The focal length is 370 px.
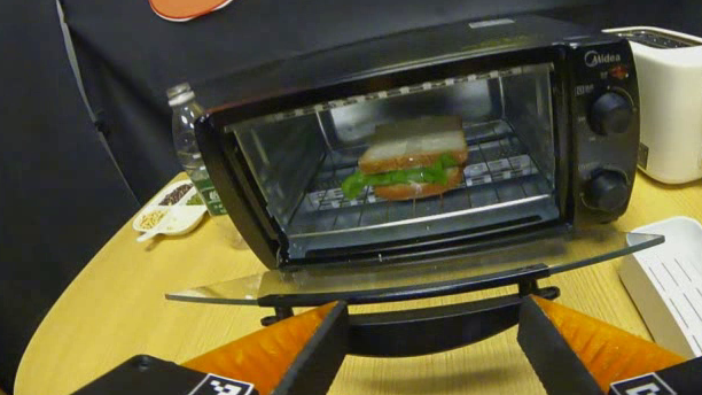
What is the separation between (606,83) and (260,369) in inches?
10.27

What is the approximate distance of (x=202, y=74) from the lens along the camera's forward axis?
705mm

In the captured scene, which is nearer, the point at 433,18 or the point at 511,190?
the point at 511,190

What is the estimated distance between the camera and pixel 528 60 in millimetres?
200

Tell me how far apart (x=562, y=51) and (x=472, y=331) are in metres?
0.198

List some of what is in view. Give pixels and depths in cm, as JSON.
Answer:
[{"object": "toaster", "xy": [686, 102], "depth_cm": 21.4}, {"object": "bottle", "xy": [186, 136], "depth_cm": 37.0}, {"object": "black electric oven", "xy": [594, 109], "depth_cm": 20.1}, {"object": "sandwich", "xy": [412, 160], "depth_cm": 32.3}, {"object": "small dish", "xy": [169, 207], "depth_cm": 57.0}]

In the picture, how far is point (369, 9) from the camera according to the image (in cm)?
60.1

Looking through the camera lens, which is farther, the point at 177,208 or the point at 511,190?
the point at 177,208

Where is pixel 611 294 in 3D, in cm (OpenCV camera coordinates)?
(19.2, 9.4, 22.2)

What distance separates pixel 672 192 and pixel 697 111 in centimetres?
10.3

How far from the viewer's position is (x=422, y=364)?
0.786 ft

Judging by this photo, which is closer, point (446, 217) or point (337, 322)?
point (337, 322)

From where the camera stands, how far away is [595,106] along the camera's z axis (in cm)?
20.0

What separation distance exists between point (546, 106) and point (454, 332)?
20.1 cm

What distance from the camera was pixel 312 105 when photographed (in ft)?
0.792

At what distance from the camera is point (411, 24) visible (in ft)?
1.988

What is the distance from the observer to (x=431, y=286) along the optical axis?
0.152m

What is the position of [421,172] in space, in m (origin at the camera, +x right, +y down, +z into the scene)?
(0.063, -0.025, 0.323)
